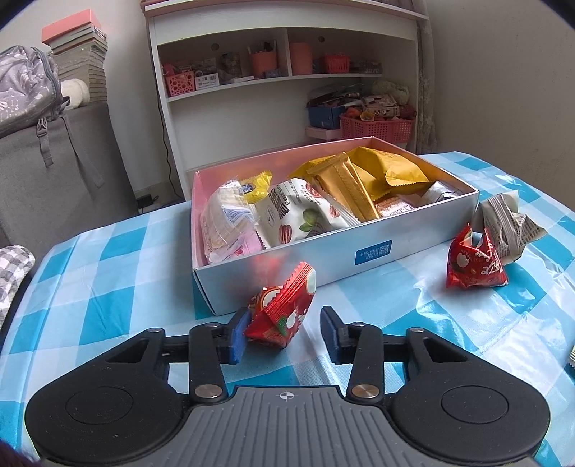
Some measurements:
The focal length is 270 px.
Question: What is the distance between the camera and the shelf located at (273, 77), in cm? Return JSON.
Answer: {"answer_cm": 87.9}

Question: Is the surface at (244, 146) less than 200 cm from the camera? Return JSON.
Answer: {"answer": true}

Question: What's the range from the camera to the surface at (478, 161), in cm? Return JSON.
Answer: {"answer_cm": 38.7}

